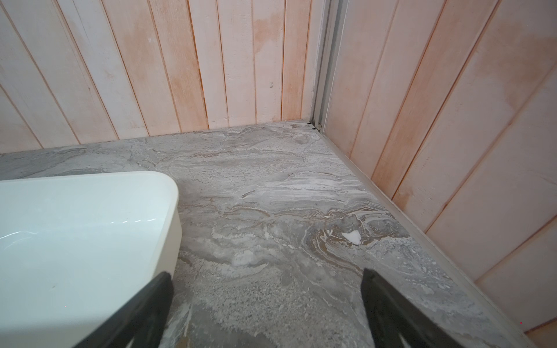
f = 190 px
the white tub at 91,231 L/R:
left
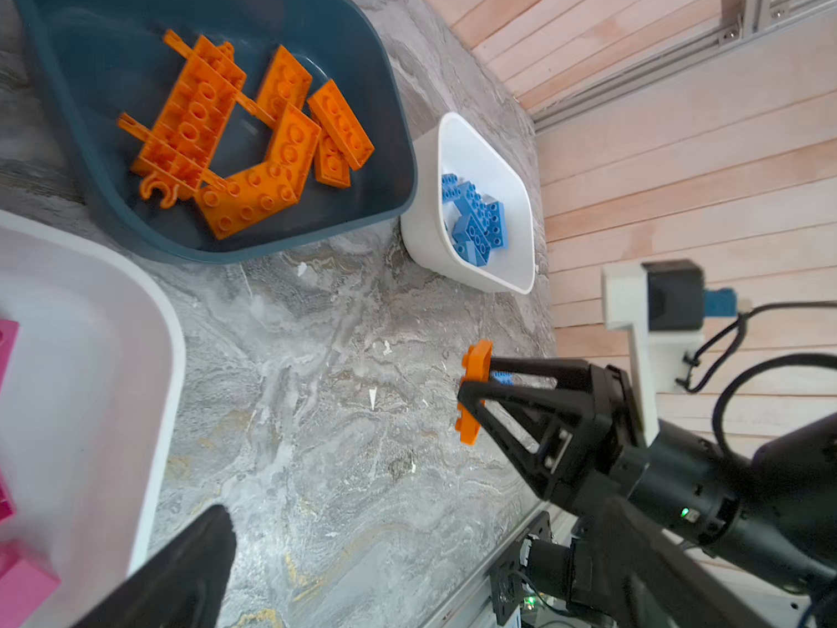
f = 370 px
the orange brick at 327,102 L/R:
left
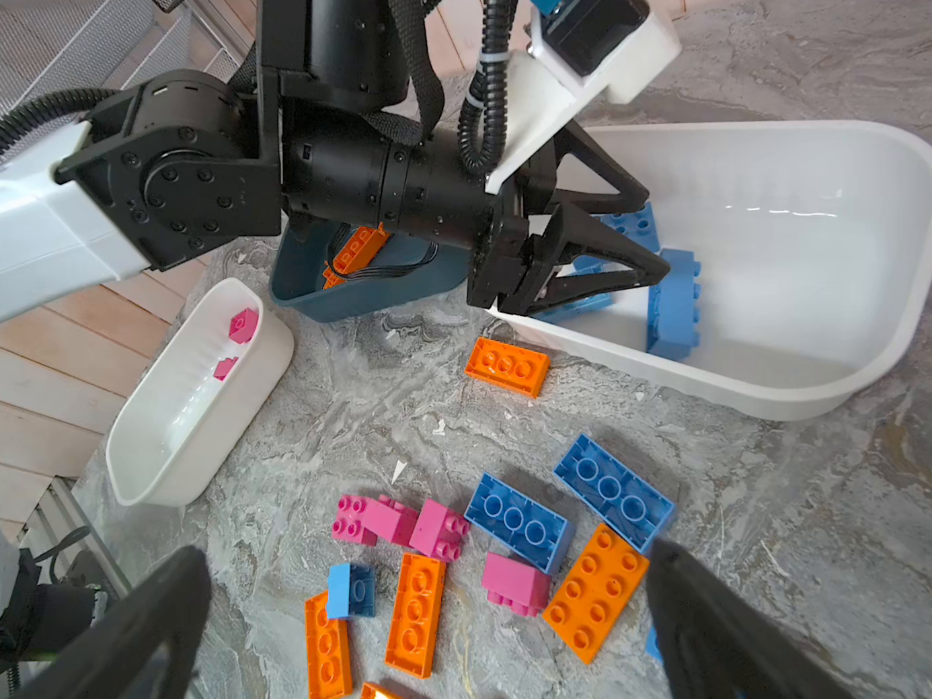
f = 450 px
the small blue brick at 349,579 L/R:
left
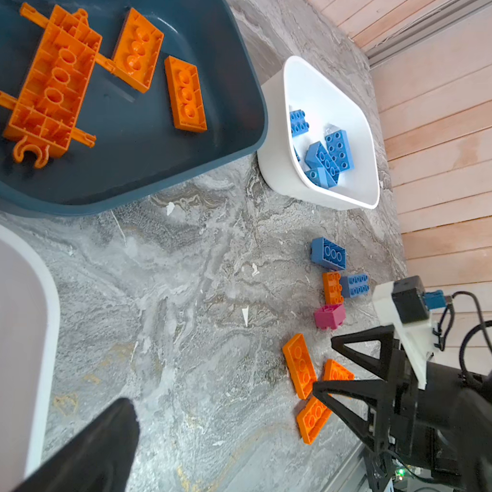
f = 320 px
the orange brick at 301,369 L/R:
right
